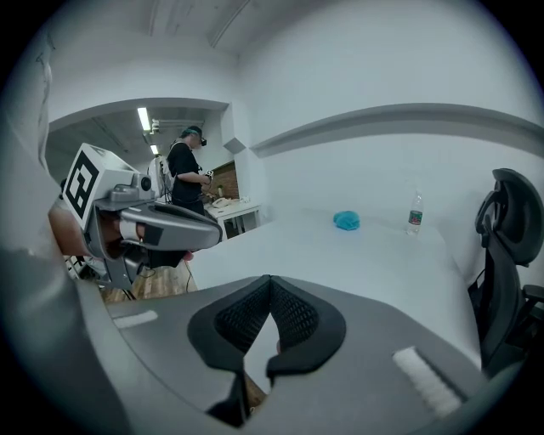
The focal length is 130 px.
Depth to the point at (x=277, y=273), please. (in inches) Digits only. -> 15.6
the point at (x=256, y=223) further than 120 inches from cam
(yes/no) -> No
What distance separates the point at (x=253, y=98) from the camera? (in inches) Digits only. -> 47.8
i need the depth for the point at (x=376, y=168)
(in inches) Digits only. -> 28.7
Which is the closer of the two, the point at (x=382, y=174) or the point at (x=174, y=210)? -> point at (x=174, y=210)
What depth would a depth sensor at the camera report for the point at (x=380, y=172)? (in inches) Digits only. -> 28.3
